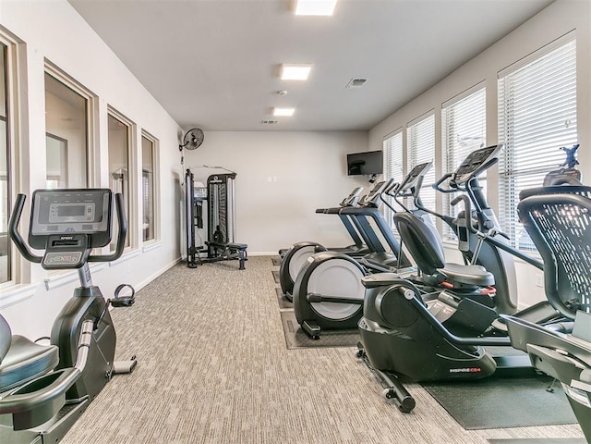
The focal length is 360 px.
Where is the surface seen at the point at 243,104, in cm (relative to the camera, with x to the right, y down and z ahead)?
(-90, -201, 619)

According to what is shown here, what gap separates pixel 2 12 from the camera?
2260mm

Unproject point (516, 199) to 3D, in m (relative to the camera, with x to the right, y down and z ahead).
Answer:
(2.35, -0.24, 3.81)

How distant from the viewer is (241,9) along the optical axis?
3.21m

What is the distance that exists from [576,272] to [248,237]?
7467 mm

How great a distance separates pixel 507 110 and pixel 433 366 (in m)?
3.08

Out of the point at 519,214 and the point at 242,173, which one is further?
the point at 242,173

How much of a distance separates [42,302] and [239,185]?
5.91 meters

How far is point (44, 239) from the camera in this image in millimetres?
1967

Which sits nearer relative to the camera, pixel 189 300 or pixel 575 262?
pixel 575 262

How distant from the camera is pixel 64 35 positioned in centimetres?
298

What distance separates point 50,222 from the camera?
198 cm

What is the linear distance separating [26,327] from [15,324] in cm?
13

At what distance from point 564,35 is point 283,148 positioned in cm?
589

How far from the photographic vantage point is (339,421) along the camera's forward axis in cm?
183

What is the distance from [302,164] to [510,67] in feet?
16.8

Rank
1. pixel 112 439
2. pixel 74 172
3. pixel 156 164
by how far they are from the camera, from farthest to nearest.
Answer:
pixel 156 164 > pixel 74 172 > pixel 112 439

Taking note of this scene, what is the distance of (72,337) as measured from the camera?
73.0 inches

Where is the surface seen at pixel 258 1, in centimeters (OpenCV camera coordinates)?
(-32, -189, 308)

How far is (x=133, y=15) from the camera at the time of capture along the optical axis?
3.25 meters

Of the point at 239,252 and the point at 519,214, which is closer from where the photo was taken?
the point at 519,214

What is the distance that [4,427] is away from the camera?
5.39ft

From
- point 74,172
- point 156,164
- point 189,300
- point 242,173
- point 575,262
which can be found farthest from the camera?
point 242,173
